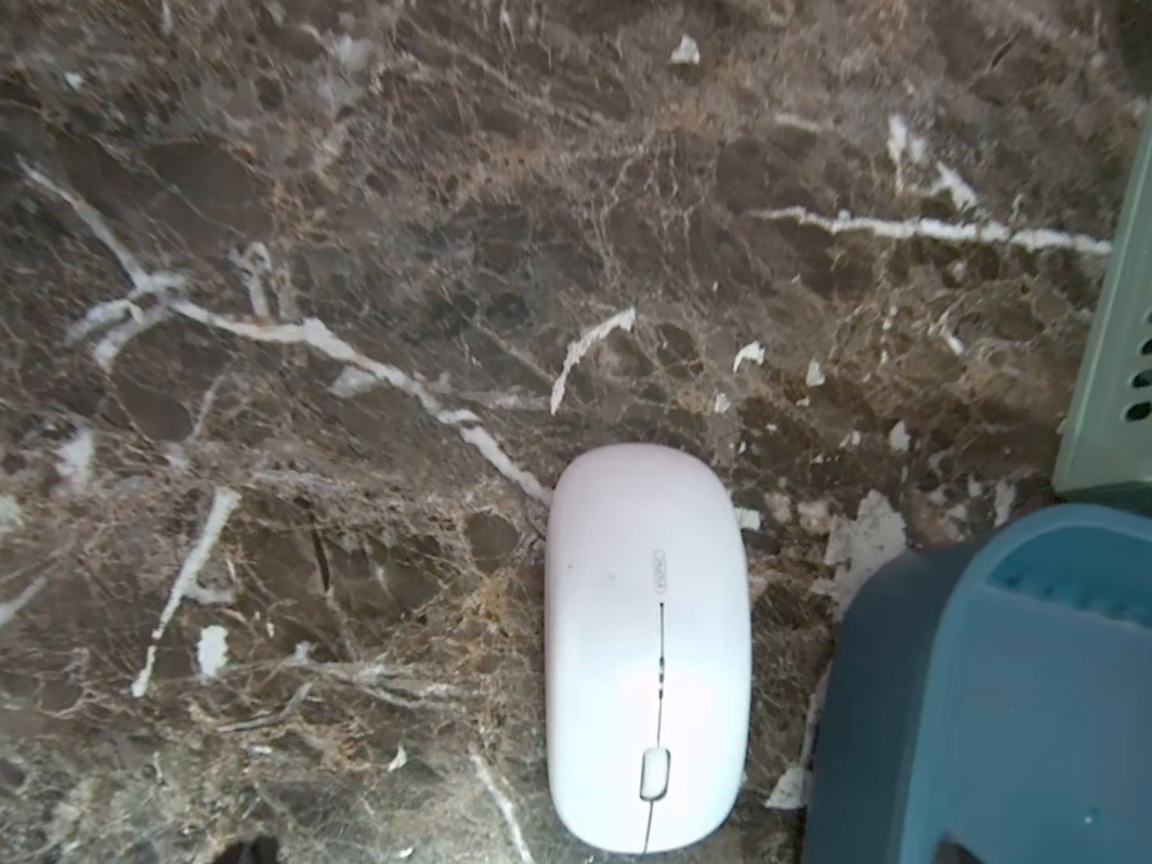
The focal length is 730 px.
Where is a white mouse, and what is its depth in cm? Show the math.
Pixel: (643, 532)
Endpoints: (546, 648), (749, 648)
Apparent size = 749 - 546 = 203 px
Physical size: about 5.7 cm
Distance = focal length * physical size / apparent size = 730 * 5.7 / 203 = 20.5 cm
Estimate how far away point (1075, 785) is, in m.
0.253
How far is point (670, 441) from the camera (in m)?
0.237
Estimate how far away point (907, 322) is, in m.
0.261
